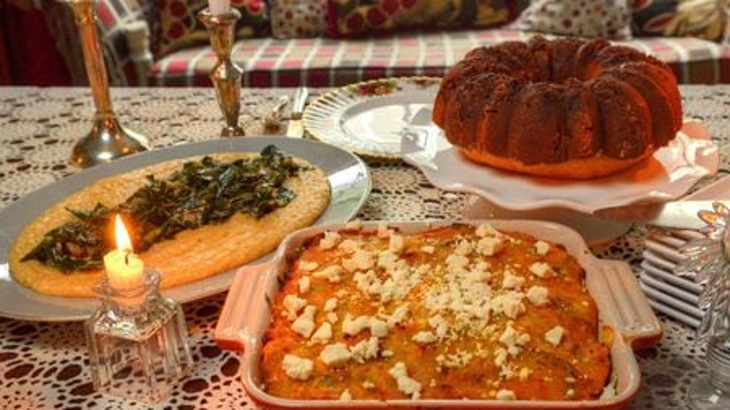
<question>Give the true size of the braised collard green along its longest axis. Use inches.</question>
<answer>approximately 11.4 in</answer>
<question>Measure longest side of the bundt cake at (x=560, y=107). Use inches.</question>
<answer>approximately 9.0 in</answer>
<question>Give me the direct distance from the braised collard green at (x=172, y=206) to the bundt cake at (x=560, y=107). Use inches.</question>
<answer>approximately 15.4 in</answer>
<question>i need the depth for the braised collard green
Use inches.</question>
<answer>approximately 44.5 in</answer>
